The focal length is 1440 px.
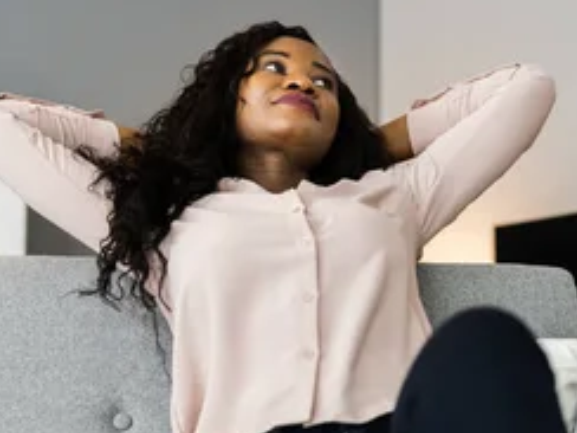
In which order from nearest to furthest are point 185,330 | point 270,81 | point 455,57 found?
1. point 185,330
2. point 270,81
3. point 455,57

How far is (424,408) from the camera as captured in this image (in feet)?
3.86

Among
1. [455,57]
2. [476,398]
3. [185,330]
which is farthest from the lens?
[455,57]

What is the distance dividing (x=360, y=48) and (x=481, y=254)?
34.8 inches

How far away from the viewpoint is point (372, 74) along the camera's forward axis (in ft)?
15.5

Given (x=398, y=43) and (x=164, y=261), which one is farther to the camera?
(x=398, y=43)

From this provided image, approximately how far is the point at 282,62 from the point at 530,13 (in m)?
2.20

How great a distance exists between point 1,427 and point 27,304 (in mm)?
163

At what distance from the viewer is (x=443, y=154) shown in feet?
6.85

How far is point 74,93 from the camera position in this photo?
4204 millimetres

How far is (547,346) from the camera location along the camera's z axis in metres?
1.74

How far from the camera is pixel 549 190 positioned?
405 centimetres

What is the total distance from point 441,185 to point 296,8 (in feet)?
8.65

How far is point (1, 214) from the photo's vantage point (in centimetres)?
356

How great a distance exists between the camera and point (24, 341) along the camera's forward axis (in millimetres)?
1817

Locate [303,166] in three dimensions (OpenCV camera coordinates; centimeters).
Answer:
(2, -7, 212)

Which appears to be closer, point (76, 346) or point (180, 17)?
point (76, 346)

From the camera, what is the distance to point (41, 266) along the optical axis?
188cm

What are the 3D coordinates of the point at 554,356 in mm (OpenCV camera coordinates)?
(315, 165, 1705)

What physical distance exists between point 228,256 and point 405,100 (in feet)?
9.48

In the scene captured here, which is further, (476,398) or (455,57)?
(455,57)

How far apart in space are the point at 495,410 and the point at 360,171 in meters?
1.05

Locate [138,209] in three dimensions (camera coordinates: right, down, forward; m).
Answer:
(-0.19, -0.01, 1.85)
